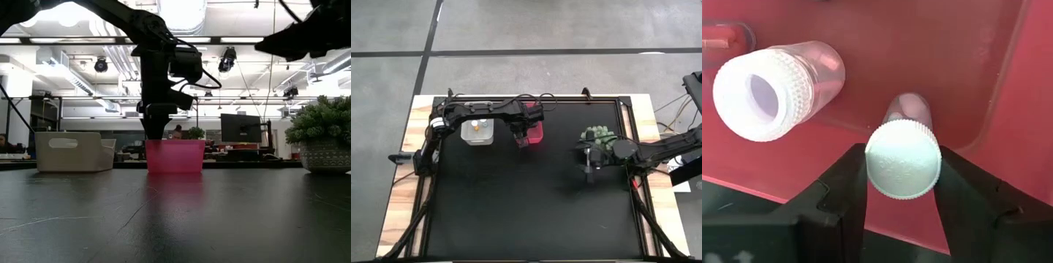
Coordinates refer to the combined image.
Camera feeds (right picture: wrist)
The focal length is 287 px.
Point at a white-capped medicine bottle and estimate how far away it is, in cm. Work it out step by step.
Position in the image: (904, 160)
Opposite edges: (865, 156), (936, 139)
Apparent size = √((936 − 865)² + (156 − 139)²) = 73 px
Real size ≈ 2.4 cm
Distance = focal length × real size / apparent size = 287 × 2.4 / 73 = 9.4 cm
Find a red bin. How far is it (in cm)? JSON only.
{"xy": [977, 50], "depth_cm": 14.6}
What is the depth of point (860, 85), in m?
0.162
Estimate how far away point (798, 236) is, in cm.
3.6
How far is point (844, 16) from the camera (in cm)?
15.2
